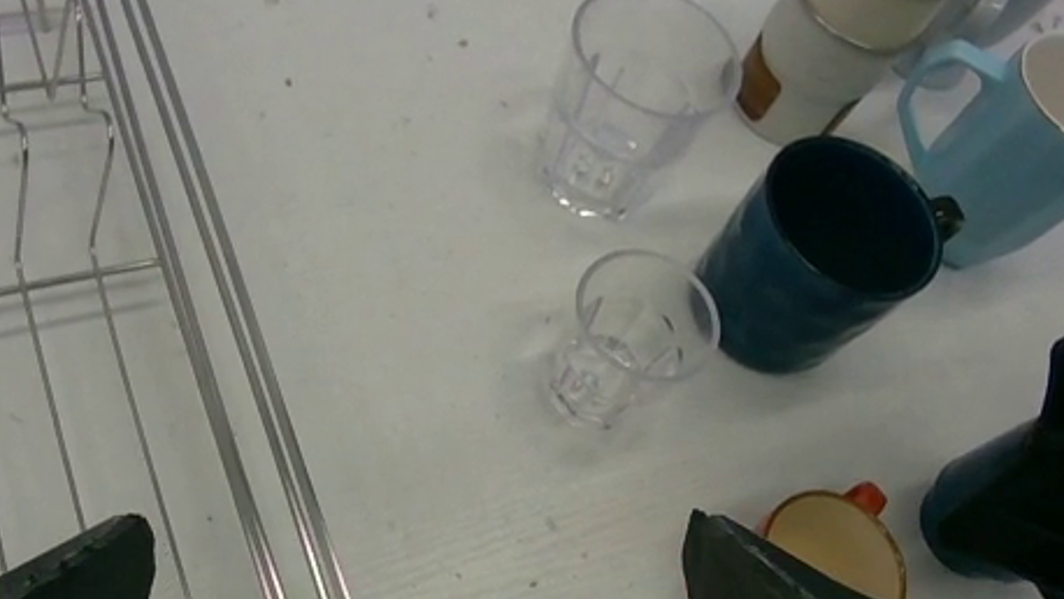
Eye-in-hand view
[request] Would pushing the light blue mug near (1032, 149) to the right, as seen from the camera, move it toward the dark blue mug near (835, 235)?
(A) yes (B) no
[reply] B
[request] Horizontally in the camera view, the space between the dark blue mug near (835, 235) and the light blue mug near (1032, 149) lies on which side of the dark blue mug near (835, 235), right or left?
(A) right (B) left
[reply] A
[request] In image coordinates where y increases downward, which object has the smaller y value: the light blue mug near (1032, 149) or the glossy orange-red ceramic mug near (825, 528)?
(A) the light blue mug (B) the glossy orange-red ceramic mug
[reply] A
